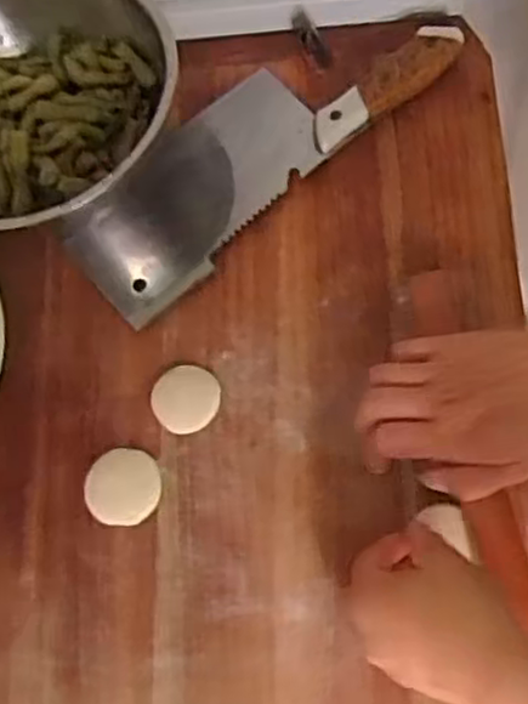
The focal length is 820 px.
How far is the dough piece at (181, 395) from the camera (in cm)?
52.0
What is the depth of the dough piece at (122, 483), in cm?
50.5
